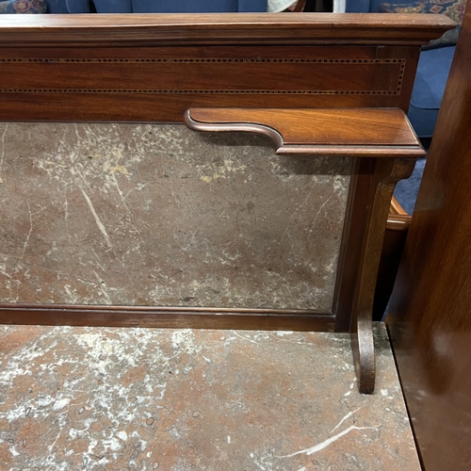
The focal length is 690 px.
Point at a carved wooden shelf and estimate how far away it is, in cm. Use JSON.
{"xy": [340, 142], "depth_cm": 71.7}
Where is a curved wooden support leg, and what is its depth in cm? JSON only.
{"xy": [371, 266], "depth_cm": 86.6}
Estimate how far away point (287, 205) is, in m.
0.869
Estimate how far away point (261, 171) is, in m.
0.843
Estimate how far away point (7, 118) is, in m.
0.815
